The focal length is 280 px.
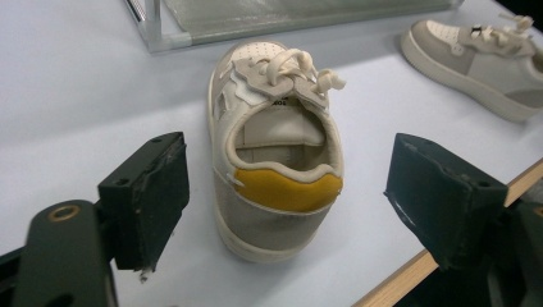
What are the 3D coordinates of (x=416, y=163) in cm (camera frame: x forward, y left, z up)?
(8.4, -4.4, -0.3)

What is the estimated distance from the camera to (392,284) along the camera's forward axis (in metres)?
0.17

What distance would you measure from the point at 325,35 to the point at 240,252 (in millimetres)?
254

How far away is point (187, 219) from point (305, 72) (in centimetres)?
10.8

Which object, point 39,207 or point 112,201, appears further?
point 39,207

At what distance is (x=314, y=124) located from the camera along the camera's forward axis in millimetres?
151

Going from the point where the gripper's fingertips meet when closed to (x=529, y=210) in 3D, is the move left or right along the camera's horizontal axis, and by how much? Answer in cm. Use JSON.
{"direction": "right", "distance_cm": 5.5}

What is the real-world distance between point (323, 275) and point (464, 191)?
0.379 ft

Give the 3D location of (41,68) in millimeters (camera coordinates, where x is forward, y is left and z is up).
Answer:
(191, 159, 59)

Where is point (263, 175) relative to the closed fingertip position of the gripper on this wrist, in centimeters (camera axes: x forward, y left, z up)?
(0.3, 0.8, -1.3)

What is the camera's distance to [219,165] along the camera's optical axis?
13.1 centimetres

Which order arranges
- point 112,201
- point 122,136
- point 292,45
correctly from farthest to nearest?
point 292,45 → point 122,136 → point 112,201

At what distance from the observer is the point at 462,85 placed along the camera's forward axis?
0.30m

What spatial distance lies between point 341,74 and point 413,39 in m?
0.12

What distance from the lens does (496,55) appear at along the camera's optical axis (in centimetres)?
28.3

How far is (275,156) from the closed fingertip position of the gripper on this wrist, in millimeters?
52

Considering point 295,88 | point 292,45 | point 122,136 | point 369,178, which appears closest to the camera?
point 295,88

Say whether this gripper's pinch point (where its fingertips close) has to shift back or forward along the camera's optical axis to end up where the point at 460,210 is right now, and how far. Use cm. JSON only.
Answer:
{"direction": "back", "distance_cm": 3.7}

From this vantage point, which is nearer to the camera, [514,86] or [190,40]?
[190,40]

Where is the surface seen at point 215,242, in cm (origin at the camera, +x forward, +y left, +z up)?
(15.9, 3.2, -5.1)

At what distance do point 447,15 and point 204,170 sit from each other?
45.2 cm

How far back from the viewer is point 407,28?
330mm

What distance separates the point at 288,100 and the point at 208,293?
11.0 centimetres

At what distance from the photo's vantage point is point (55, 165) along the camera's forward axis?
0.16 metres

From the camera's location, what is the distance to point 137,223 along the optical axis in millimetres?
70

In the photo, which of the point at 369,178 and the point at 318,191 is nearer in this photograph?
the point at 318,191

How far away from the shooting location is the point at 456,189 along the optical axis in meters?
0.07
